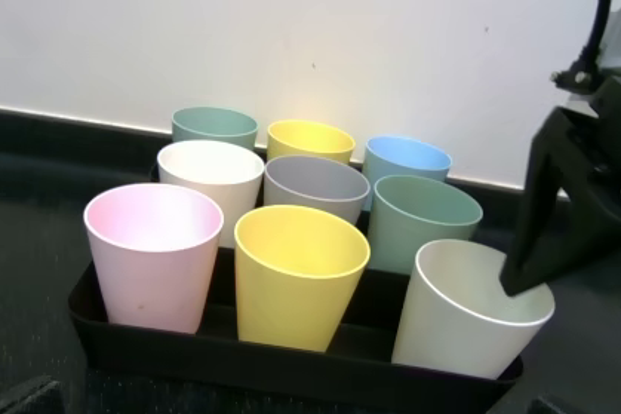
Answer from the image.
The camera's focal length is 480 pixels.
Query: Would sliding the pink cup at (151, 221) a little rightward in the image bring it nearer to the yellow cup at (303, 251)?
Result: yes
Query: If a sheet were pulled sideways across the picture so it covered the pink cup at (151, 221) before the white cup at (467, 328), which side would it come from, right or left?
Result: left
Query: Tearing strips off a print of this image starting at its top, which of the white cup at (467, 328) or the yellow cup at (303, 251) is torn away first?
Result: the yellow cup
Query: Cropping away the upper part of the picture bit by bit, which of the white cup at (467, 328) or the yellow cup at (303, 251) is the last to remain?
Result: the white cup
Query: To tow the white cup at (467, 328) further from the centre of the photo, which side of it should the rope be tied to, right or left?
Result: right
